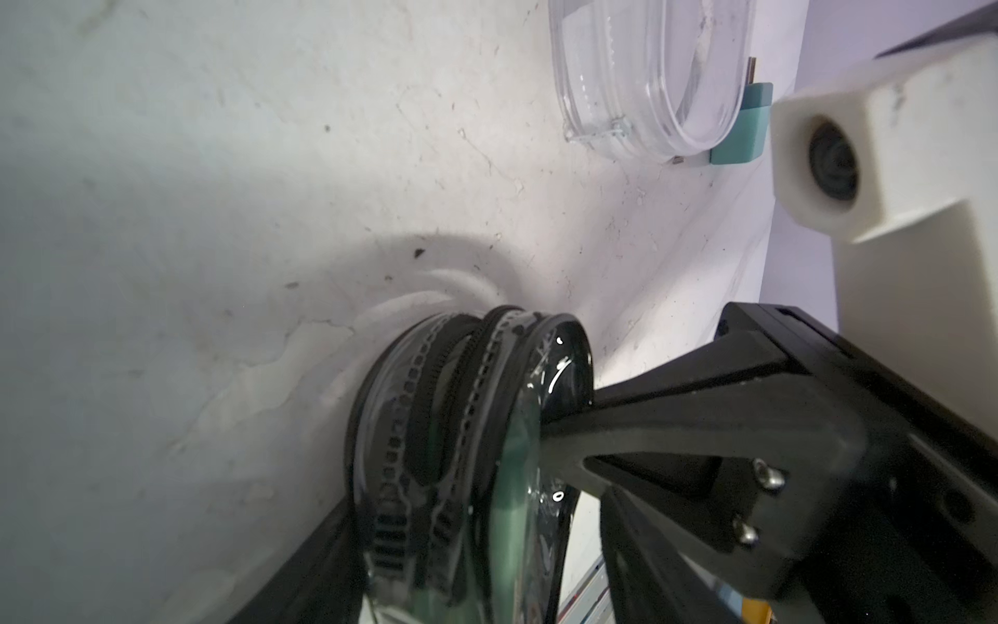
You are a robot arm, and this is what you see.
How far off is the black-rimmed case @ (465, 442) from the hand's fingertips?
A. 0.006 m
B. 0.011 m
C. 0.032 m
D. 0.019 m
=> C. 0.032 m
